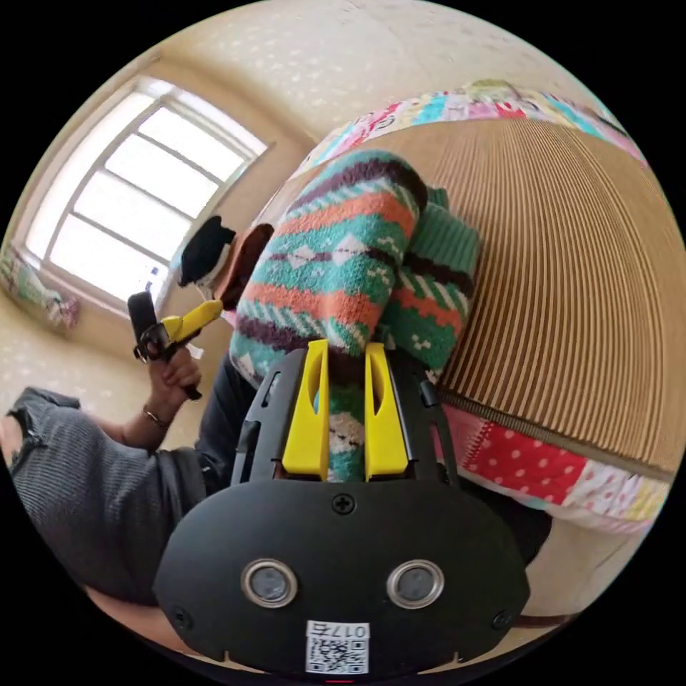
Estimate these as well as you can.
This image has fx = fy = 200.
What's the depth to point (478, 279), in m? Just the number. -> 0.202
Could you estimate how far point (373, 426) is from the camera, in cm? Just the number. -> 7.2
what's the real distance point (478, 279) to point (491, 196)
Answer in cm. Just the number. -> 18.8
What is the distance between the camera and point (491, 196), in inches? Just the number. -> 8.4
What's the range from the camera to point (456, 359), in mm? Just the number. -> 198
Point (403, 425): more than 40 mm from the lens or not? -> Yes
